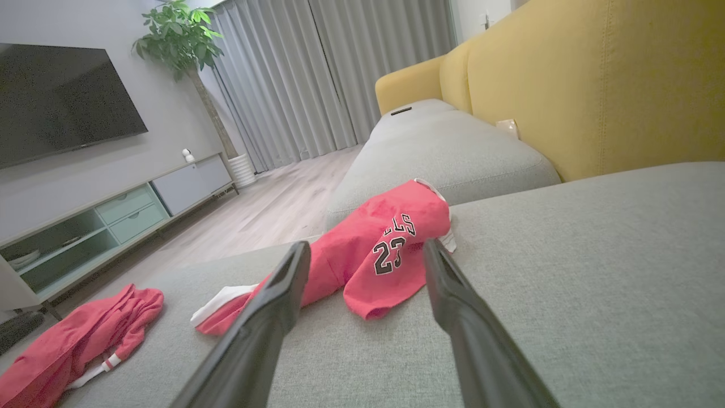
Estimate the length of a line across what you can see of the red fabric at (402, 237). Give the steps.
Real size ≈ 15.9 cm
Endpoints: (327, 296), (446, 204)
Size in pixels = sqrt((446 - 327)^2 + (296 - 204)^2) = 150 px
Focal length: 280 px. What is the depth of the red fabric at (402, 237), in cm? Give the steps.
Depth = focal length * real size / size in pixels = 280 * 15.9 / 150 = 29.7 cm
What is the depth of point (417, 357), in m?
0.21
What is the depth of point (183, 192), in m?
2.41
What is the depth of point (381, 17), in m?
3.15
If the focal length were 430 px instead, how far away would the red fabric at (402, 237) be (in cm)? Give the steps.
Depth = focal length * real size / size in pixels = 430 * 15.9 / 150 = 45.6 cm
